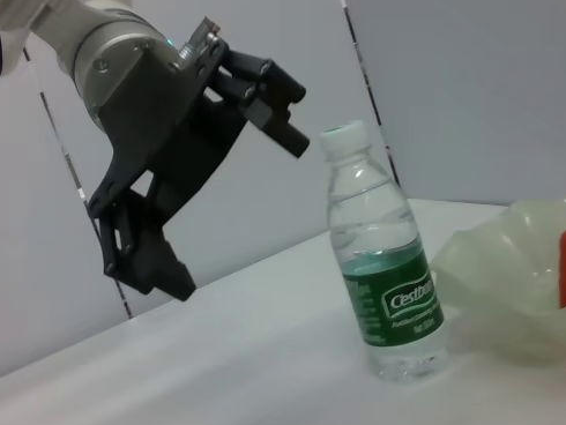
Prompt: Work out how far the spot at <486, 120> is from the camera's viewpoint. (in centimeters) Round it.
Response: about 77 cm

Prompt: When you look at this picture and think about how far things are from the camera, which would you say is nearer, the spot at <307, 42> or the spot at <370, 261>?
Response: the spot at <370, 261>

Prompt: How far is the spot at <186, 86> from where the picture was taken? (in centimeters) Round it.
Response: about 35 cm

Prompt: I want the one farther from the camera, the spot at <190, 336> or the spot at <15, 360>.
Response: the spot at <15, 360>

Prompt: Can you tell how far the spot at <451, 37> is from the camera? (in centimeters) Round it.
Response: about 77 cm

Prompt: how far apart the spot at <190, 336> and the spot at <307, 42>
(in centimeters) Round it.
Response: about 43 cm

